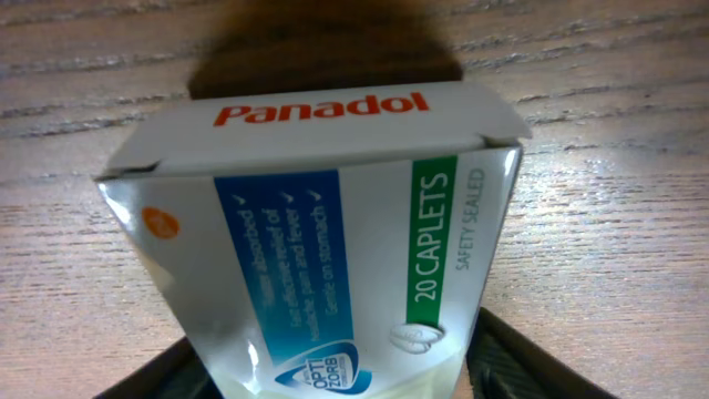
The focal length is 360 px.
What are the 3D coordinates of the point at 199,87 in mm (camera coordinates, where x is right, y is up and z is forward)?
(-27, 20, 62)

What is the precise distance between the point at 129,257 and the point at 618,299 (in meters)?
0.132

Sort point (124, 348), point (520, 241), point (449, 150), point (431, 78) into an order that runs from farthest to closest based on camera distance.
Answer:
point (124, 348) > point (520, 241) > point (431, 78) > point (449, 150)

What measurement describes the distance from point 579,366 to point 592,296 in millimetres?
41

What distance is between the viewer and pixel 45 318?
0.097m

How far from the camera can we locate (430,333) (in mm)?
61

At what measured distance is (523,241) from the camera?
8.7 cm

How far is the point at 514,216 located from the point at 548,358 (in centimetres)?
3.0

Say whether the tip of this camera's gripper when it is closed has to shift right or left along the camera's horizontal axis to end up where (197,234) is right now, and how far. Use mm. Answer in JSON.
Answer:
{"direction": "left", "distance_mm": 19}

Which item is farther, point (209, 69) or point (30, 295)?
point (30, 295)

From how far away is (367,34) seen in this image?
58 millimetres

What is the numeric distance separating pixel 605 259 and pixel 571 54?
0.058 m

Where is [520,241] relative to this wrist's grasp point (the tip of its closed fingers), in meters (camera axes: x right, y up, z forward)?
(0.041, 0.024, -0.009)

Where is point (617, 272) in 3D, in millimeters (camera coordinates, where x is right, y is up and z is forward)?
(70, -19, 95)

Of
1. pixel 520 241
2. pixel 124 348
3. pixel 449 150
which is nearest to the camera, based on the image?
pixel 449 150

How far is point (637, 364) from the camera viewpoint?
0.126 m

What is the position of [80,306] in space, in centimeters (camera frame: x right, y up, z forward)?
(-7.4, -2.8, 9.5)

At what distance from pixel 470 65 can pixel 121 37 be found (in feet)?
0.187

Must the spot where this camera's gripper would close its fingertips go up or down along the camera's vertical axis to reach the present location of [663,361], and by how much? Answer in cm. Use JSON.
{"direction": "down", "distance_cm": 2.3}

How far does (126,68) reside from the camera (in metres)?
0.059

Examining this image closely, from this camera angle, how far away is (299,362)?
0.206 feet

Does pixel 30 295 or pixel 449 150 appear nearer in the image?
pixel 449 150

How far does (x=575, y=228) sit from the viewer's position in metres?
0.085

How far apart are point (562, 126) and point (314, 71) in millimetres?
48

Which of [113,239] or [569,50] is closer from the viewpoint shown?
[569,50]

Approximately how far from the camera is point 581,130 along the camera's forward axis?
0.069 meters

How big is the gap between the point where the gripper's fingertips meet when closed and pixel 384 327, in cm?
3.9
